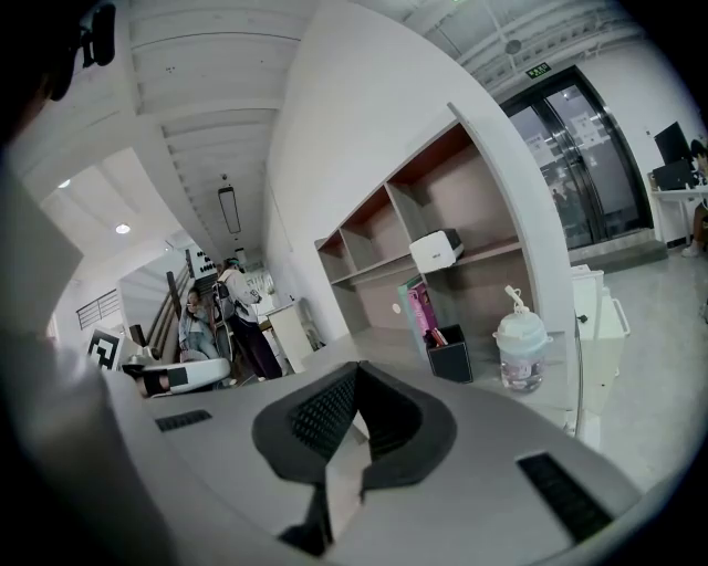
Find the depth of the tissue pack @ (437, 250). Report lengths in centimeters. A rough figure will do.
32 cm

how far is it the tissue pack @ (437, 250) to point (282, 248)
Report lengths in centimeters. A rough figure will do.
224 cm

Determine the distance from point (302, 249) to point (376, 165). Report lengths in centimeters. A rough figure will do.
115 cm

Give me the depth of point (305, 166). Report lengths in centimeters. A rough figure will do.
100 cm

Is point (376, 165) further back in the scene than point (227, 211)? Reply YES or NO.
NO

Does point (282, 248) lie farther from the camera than point (302, 249)? Reply YES or NO.
YES

Please tell me the depth of point (389, 149) as seen from the camera. Report lengths in centimeters. A rough figure will do.
51 cm

Tell me the distance from the viewpoint to point (367, 129). Report lengths in centimeters. A rough figure will do.
53 cm

